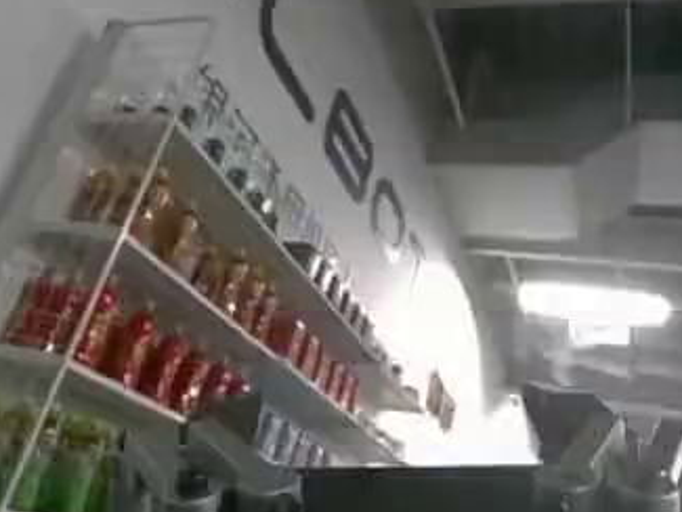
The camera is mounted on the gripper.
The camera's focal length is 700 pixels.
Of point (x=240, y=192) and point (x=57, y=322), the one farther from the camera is point (x=240, y=192).
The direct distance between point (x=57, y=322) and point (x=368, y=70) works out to 2.63 m.
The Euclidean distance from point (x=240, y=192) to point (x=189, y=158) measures 0.23 m.
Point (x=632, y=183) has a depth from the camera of 5.35 m.
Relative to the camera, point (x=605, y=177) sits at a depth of 5.02 m.
